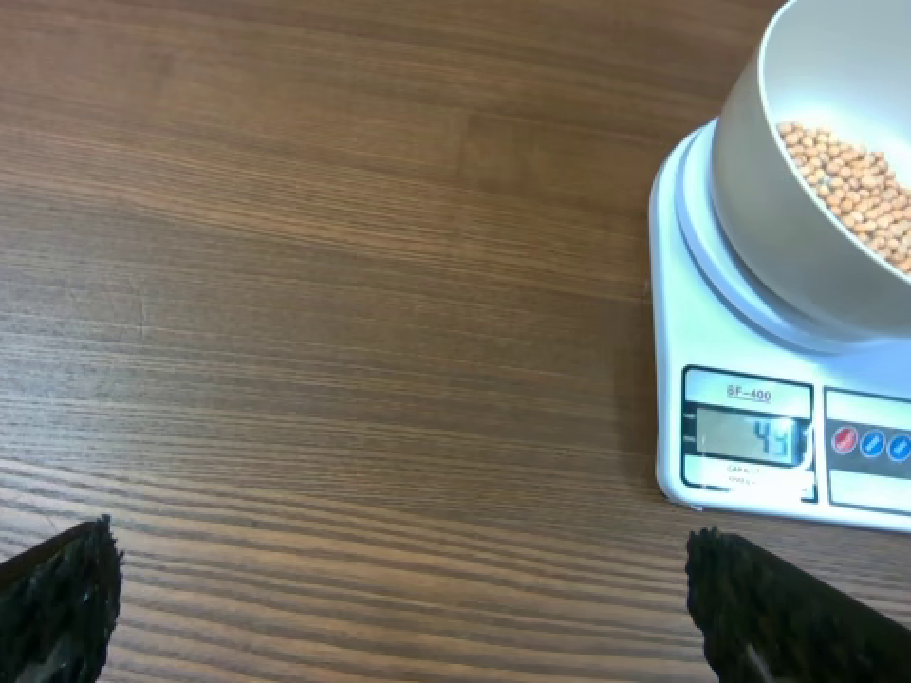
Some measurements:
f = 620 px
Question: Which way, and how far, should the hand shift sideways to be centered on the scale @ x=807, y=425 in centimeters? Reply in plain English.
Answer: Just about 18.1 cm right.

Question: Aligning with the white bowl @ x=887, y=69. Lateral correction? Vertical correction in centimeters? Reply in plain English.
Answer: Go 23.2 cm right and 6.1 cm up.

